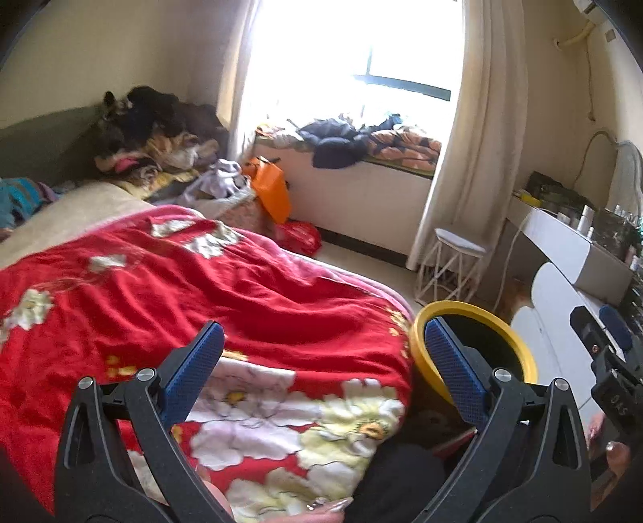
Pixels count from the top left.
Taking 0.9m as the threshold, is the spot at (x=455, y=220) beyond it from the camera? (Y/N)
Answer: Y
Which one is more distant from the lens: the spot at (x=338, y=159) or the spot at (x=481, y=388)?
Answer: spot at (x=338, y=159)
Tell me the distance from the viewpoint to the spot at (x=243, y=84). Use meters. Just the number.
Answer: 1.48
Which is farther from the spot the photo was taken from, the spot at (x=420, y=417) or the spot at (x=459, y=190)?
Answer: spot at (x=459, y=190)
